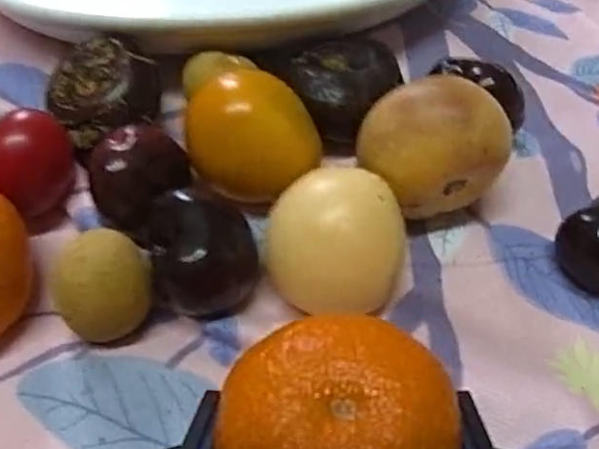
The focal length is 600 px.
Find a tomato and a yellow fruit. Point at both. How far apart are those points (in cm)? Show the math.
Tomato: at (26, 161), depth ≈ 15.1 cm
Yellow fruit: at (337, 226), depth ≈ 14.0 cm
Gap in the image plane ≈ 9.0 cm
Depth gap = 15.1 - 14.0 = 1.1 cm
Total distance = sqrt(gap in the image plane^2 + depth gap^2) = sqrt(9.0^2 + 1.1^2) = 9.1 cm
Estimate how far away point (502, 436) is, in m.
0.136
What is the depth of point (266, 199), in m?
0.168
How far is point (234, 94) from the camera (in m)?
0.160
